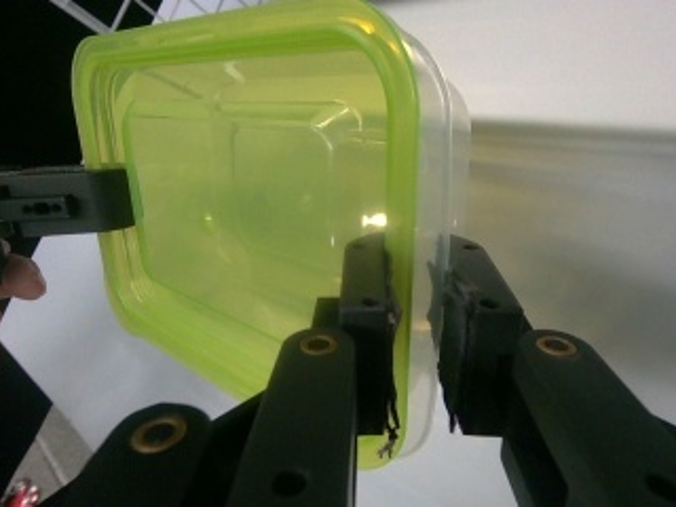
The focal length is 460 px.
- I want to know how far pixel column 571, row 83 is from the camera. Reply in plain English.
- It's about 18.5 cm away.
- Estimate how far from the lens pixel column 660, row 370 is. Reply in plain English.
- Around 14.7 cm.
- How far back from the lens is pixel column 398, row 108? Reply in plain English.
- 8.5 cm from the camera.
- please estimate depth for pixel column 527, row 167
Reply in plain English.
- Its depth is about 19.8 cm.
- Between pixel column 415, row 96 and pixel column 174, row 453, what's closest to the camera? Reply in plain English.
- Pixel column 174, row 453 is closest.
